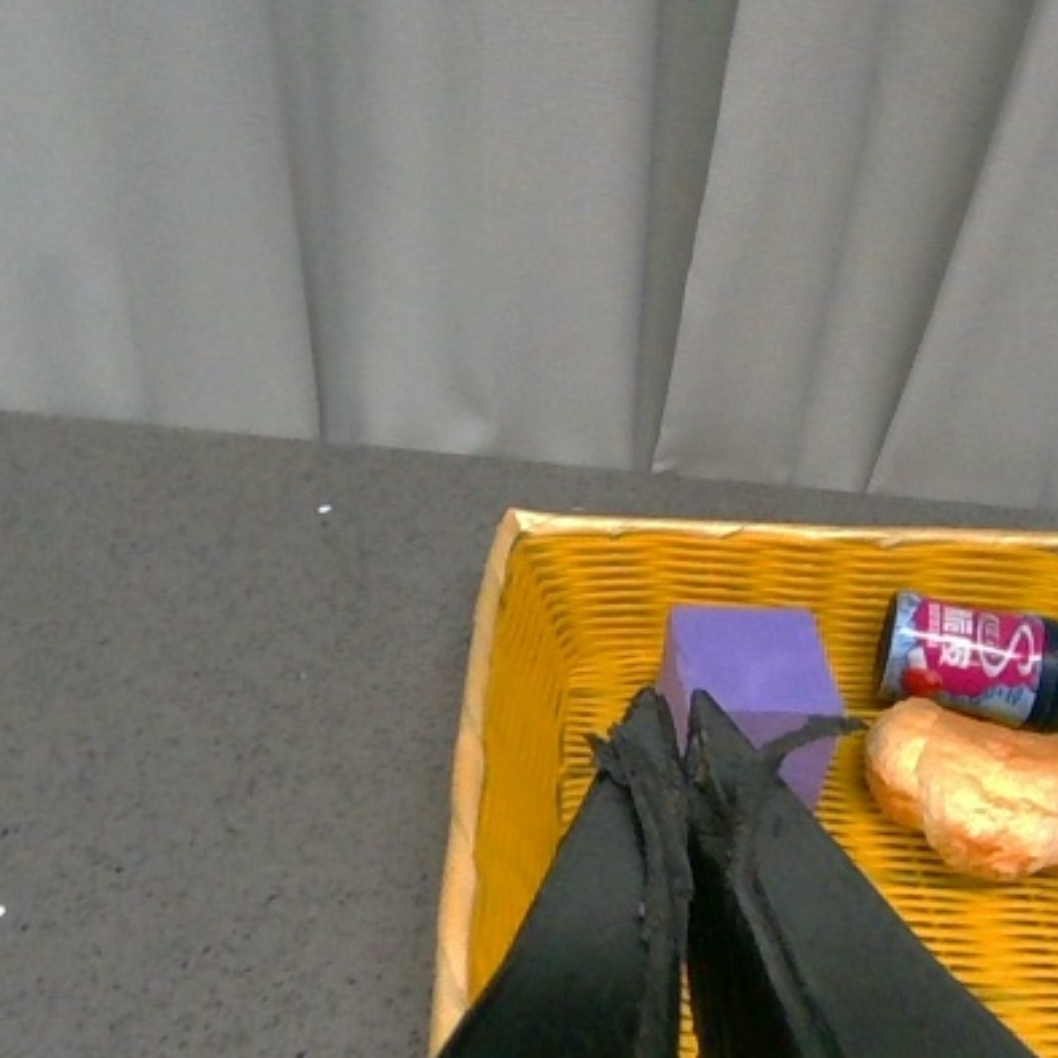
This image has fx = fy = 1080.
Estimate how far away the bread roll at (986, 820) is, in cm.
40.4
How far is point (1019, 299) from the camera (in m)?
0.546
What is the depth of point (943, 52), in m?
0.496
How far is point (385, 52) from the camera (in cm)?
51.5
